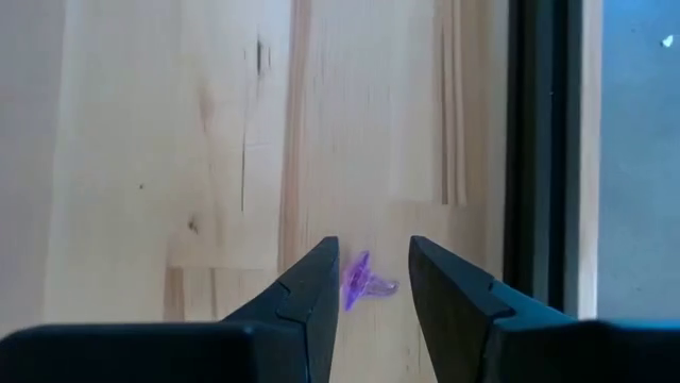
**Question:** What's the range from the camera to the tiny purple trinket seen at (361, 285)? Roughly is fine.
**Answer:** 14 cm.

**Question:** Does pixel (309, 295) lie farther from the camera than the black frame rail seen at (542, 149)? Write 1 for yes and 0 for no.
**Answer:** 0

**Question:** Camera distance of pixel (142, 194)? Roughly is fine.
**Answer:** 14 cm.

